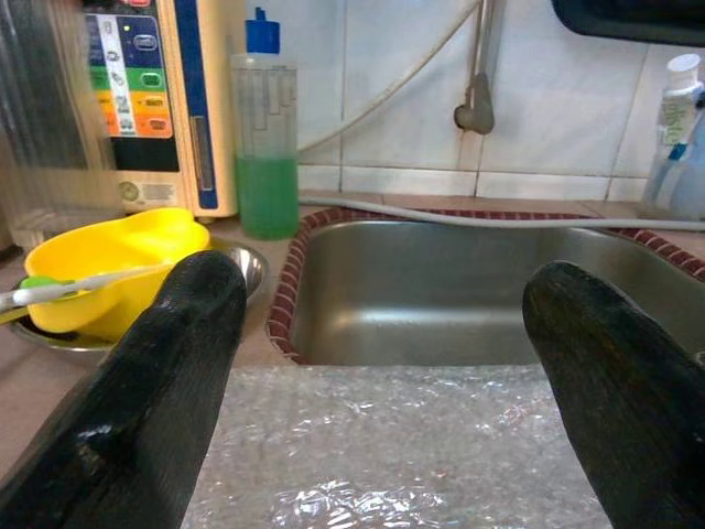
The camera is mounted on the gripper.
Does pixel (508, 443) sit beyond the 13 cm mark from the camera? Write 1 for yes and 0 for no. 1
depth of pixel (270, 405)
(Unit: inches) 8.4 in.
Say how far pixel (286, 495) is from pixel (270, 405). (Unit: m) 0.050 m.
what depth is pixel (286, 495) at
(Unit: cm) 17.2 cm.
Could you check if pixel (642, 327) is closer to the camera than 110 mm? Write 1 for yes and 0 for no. 1
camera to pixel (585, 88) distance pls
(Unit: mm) 569 mm.
